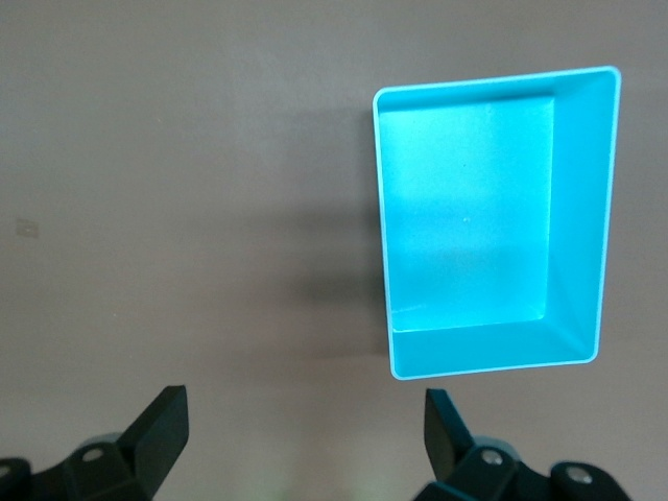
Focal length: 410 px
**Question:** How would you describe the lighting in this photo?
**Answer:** Dim and uneven, with soft shadows

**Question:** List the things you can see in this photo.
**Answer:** Blue bin, black gripper fingers, grey surface

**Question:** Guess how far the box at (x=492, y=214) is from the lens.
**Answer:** 52 centimeters

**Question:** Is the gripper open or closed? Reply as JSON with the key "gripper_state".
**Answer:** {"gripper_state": "open"}

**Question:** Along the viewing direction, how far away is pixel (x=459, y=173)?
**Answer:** 51 centimeters

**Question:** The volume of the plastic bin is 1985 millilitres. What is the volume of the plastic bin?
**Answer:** The plastic bin has a volume of 1985 millilitres.

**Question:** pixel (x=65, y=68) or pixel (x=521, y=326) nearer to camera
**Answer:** Pixel (x=65, y=68)

